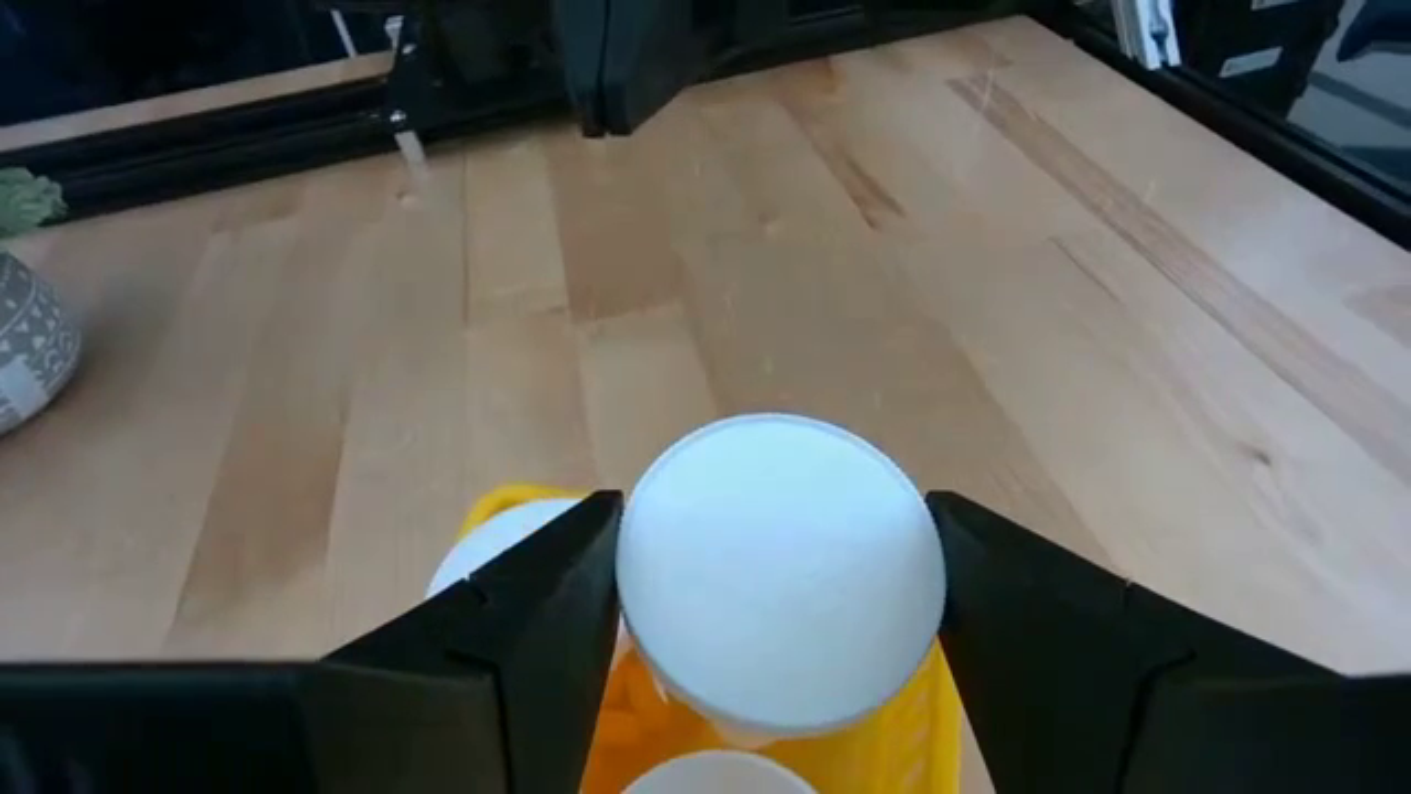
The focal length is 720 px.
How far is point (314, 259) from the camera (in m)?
0.355
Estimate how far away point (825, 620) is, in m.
0.083
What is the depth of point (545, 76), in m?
0.429
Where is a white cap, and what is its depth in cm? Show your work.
Pixel: (781, 565)
Opposite edges: (781, 415), (781, 735)
Span in the image = 735 − 415 = 320 px
Actual span ≈ 4.1 cm
Depth = focal length × actual span ÷ span in the image = 720 × 4.1 ÷ 320 = 9.2 cm
